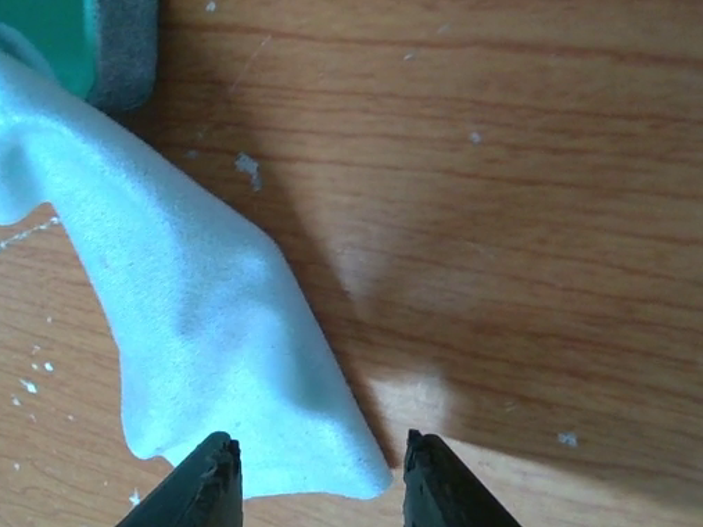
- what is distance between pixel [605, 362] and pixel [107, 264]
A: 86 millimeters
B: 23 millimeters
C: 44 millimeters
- A
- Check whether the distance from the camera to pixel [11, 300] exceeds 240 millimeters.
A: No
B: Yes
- A
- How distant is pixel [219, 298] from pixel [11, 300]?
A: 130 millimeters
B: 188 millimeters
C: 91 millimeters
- C
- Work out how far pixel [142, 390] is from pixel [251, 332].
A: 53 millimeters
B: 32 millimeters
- B
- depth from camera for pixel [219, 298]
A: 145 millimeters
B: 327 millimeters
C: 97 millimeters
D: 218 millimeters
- C
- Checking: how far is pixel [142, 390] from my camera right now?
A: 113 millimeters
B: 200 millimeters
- A
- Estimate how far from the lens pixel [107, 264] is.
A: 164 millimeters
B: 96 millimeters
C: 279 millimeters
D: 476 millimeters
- B
